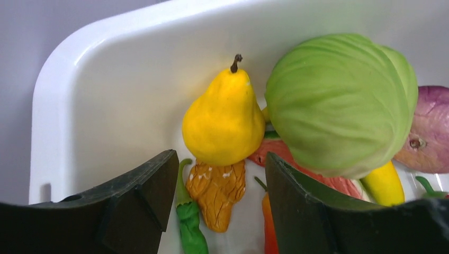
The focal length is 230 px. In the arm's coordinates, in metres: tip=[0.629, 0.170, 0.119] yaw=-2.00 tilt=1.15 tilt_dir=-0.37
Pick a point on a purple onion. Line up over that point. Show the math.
Purple onion: pixel (429, 133)
Where the gripper would land: (229, 162)
Error right in the picture ≈ 0.155 m
Error up in the picture ≈ 0.020 m
Picture right, in the arm's axes = (cos(yaw), sin(yaw)) = (cos(-2.00), sin(-2.00)) = (-0.416, -0.909)
Picture up, in the arm's axes = (-sin(yaw), cos(yaw)) = (0.909, -0.416)
Move = error right × picture right + error up × picture up = 0.155 × (-0.416, -0.909) + 0.020 × (0.909, -0.416) = (-0.046, -0.149) m
Goal = tip + move = (0.629, 0.170) + (-0.046, -0.149) = (0.583, 0.021) m
Distance to move = √((-0.046)² + (-0.149)²) = 0.156 m
Lined up to begin with (within 0.02 m)? 0.156 ≥ 0.02, so no
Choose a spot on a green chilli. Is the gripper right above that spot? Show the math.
Green chilli: pixel (189, 225)
Where the gripper would land: (229, 162)
Error right in the picture ≈ -0.039 m
Error up in the picture ≈ -0.053 m
Picture right, in the arm's axes = (cos(yaw), sin(yaw)) = (cos(-2.00), sin(-2.00)) = (-0.416, -0.909)
Picture up, in the arm's axes = (-sin(yaw), cos(yaw)) = (0.909, -0.416)
Move = error right × picture right + error up × picture up = -0.039 × (-0.416, -0.909) + (-0.053) × (0.909, -0.416) = (-0.032, 0.057) m
Goal = tip + move = (0.629, 0.170) + (-0.032, 0.057) = (0.597, 0.227) m
Distance to move = √((-0.032)² + 0.057²) = 0.065 m
Lined up (within 0.02 m)? 0.065 ≥ 0.02, so no
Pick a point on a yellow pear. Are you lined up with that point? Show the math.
Yellow pear: pixel (223, 121)
Where the gripper would land: (229, 162)
Error right in the picture ≈ -0.001 m
Error up in the picture ≈ 0.029 m
Picture right, in the arm's axes = (cos(yaw), sin(yaw)) = (cos(-2.00), sin(-2.00)) = (-0.416, -0.909)
Picture up, in the arm's axes = (-sin(yaw), cos(yaw)) = (0.909, -0.416)
Move = error right × picture right + error up × picture up = -0.001 × (-0.416, -0.909) + 0.029 × (0.909, -0.416) = (0.027, -0.011) m
Goal = tip + move = (0.629, 0.170) + (0.027, -0.011) = (0.656, 0.159) m
Distance to move = √(0.027² + (-0.011)²) = 0.029 m
Lined up (within 0.02 m)? 0.029 ≥ 0.02, so no
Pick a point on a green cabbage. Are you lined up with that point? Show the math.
Green cabbage: pixel (339, 101)
Where the gripper would land: (229, 162)
Error right in the picture ≈ 0.069 m
Error up in the picture ≈ 0.024 m
Picture right, in the arm's axes = (cos(yaw), sin(yaw)) = (cos(-2.00), sin(-2.00)) = (-0.416, -0.909)
Picture up, in the arm's axes = (-sin(yaw), cos(yaw)) = (0.909, -0.416)
Move = error right × picture right + error up × picture up = 0.069 × (-0.416, -0.909) + 0.024 × (0.909, -0.416) = (-0.007, -0.073) m
Goal = tip + move = (0.629, 0.170) + (-0.007, -0.073) = (0.622, 0.097) m
Distance to move = √((-0.007)² + (-0.073)²) = 0.073 m
Lined up (within 0.02 m)? 0.073 ≥ 0.02, so no
